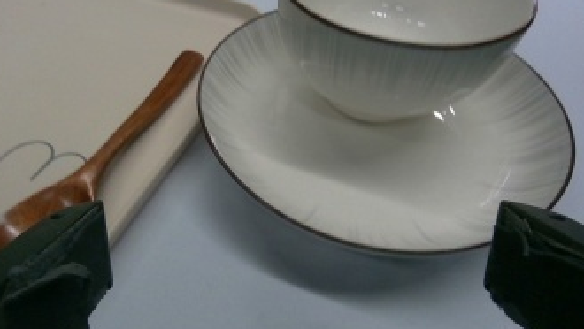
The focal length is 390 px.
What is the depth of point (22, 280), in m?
0.060
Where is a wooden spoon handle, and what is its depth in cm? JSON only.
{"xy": [163, 96], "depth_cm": 22.4}
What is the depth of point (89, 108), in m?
0.226
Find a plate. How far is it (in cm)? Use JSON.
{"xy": [395, 186], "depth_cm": 19.0}
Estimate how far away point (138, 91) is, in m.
0.236
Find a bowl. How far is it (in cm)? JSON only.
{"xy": [397, 43], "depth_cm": 14.3}
